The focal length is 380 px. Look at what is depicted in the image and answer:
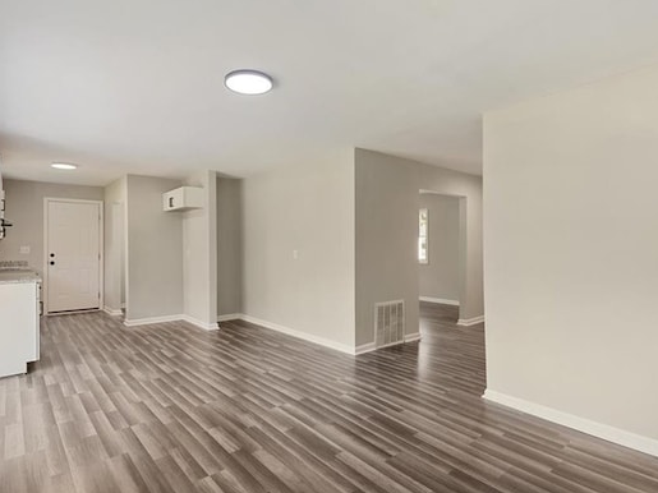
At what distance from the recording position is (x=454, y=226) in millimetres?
8504

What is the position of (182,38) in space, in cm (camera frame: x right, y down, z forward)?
(-82, -115, 203)

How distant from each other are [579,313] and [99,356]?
15.7ft

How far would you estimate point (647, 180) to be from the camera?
2.54 metres

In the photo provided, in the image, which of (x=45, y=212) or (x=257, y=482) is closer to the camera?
(x=257, y=482)

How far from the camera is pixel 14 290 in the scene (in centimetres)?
368

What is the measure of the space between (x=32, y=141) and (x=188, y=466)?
3.87 m

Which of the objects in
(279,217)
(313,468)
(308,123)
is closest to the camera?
(313,468)

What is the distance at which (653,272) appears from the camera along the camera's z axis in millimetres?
2521

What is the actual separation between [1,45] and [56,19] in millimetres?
541

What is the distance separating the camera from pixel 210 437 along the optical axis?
2.50 meters

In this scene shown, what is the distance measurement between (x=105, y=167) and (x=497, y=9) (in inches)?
215

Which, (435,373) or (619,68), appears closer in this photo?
(619,68)

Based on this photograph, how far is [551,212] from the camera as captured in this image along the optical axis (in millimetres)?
2951

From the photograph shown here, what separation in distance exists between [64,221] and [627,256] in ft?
26.7

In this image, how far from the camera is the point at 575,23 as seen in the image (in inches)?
80.2

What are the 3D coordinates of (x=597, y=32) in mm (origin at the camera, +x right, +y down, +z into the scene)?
(1437, -1153, 2129)

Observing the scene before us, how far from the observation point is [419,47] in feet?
7.28

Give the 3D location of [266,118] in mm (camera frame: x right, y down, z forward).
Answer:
(-571, -1156, 3353)

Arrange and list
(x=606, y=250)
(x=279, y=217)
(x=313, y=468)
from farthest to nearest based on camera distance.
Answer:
(x=279, y=217) → (x=606, y=250) → (x=313, y=468)

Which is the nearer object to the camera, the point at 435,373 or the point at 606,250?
the point at 606,250

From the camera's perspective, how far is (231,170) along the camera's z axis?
5.72 m

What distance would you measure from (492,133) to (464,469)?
2560 millimetres
